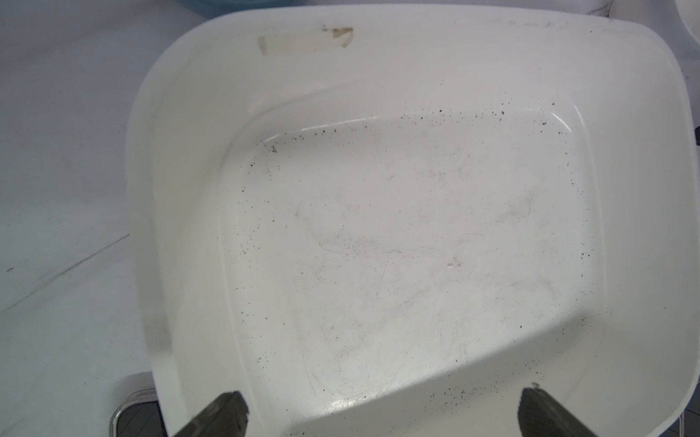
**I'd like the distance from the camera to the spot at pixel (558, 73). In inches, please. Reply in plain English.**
From the viewpoint of this photo, the spot at pixel (558, 73) is 8.7 in away.

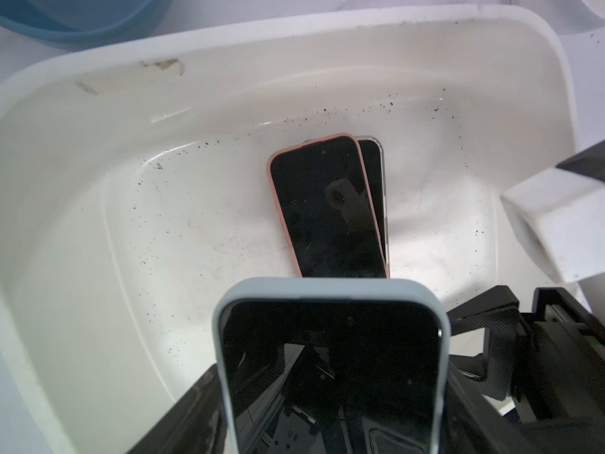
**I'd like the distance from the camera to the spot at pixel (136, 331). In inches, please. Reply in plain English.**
From the viewpoint of this photo, the spot at pixel (136, 331) is 7.7 in away.

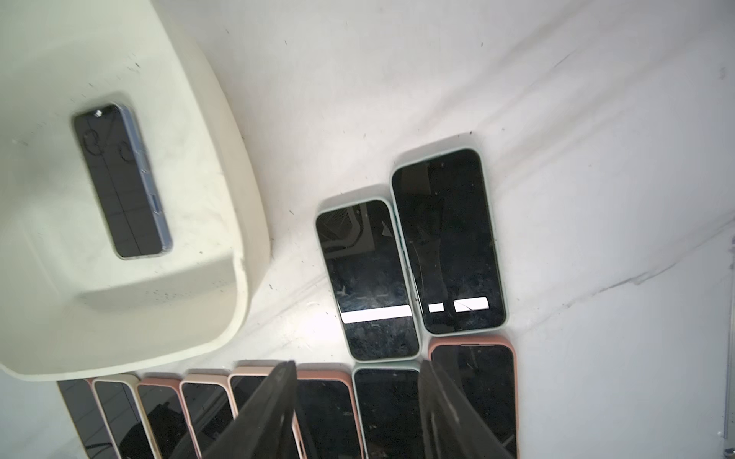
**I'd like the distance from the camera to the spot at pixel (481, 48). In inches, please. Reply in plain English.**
From the viewpoint of this photo, the spot at pixel (481, 48) is 7.6 in away.

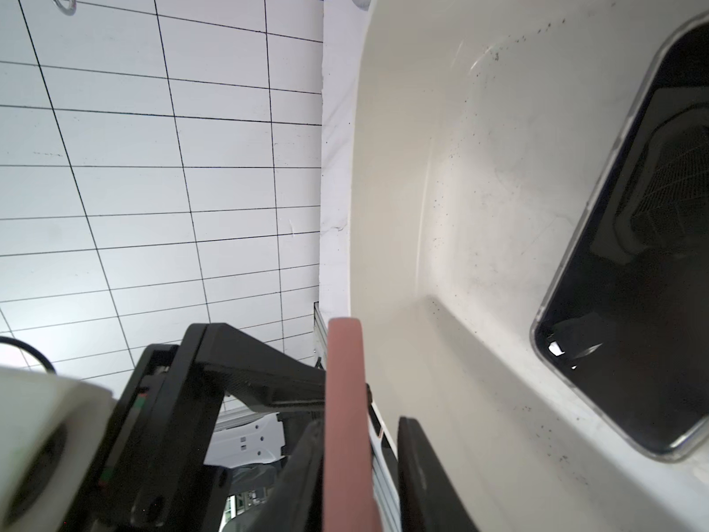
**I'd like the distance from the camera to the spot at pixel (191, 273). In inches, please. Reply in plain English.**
From the viewpoint of this photo, the spot at pixel (191, 273) is 26.5 in away.

